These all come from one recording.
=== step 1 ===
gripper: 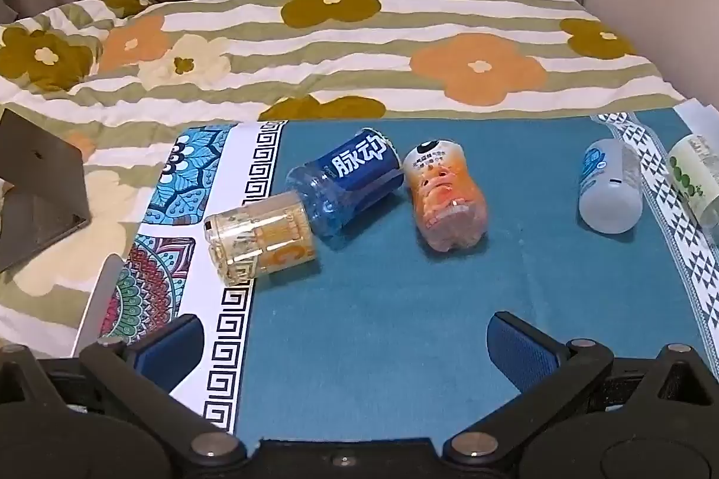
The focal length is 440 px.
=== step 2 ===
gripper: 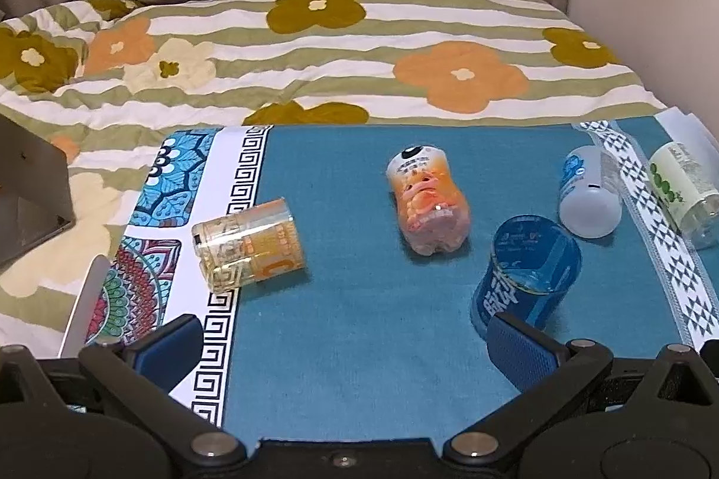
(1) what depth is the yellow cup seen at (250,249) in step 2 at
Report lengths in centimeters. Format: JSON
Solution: {"answer_cm": 32.2}
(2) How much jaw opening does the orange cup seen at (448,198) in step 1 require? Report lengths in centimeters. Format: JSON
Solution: {"answer_cm": 5.5}
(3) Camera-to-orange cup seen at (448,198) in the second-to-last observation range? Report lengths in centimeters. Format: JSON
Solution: {"answer_cm": 32.8}
